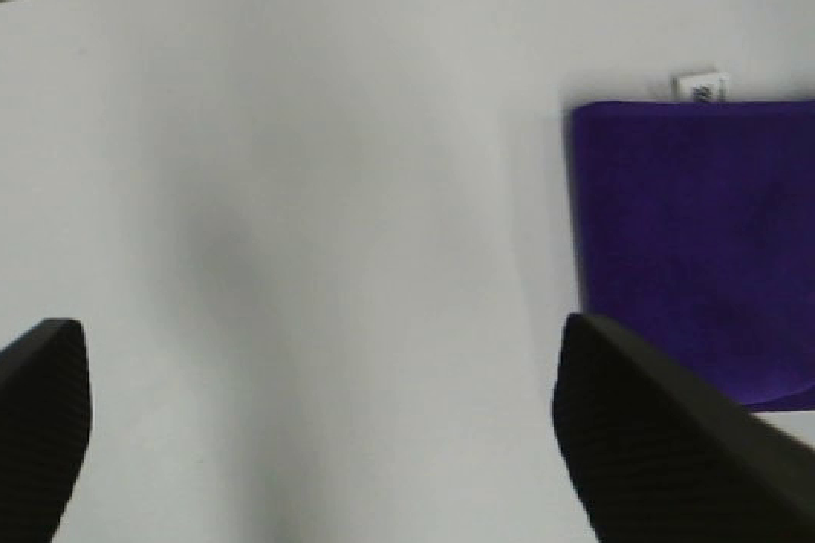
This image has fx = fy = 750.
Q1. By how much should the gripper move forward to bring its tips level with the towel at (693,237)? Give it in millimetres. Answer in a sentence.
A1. The approach-axis offset between the TCP and the towel at (693,237) is 222 mm.

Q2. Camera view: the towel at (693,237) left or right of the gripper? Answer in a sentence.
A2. Horizontally, the towel at (693,237) is offset from the gripper to the right.

